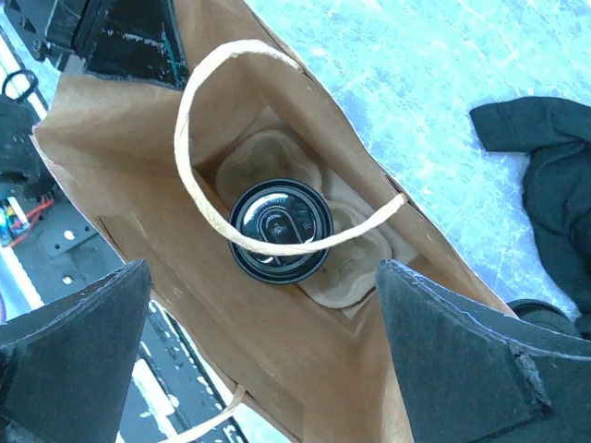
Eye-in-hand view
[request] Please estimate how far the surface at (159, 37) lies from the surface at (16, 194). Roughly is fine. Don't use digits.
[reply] Twenty-eight centimetres
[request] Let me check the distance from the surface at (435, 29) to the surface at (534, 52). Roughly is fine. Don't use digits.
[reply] Fourteen centimetres
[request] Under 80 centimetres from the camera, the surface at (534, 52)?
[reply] Yes
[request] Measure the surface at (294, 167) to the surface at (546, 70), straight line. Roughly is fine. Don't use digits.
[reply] Thirty-eight centimetres
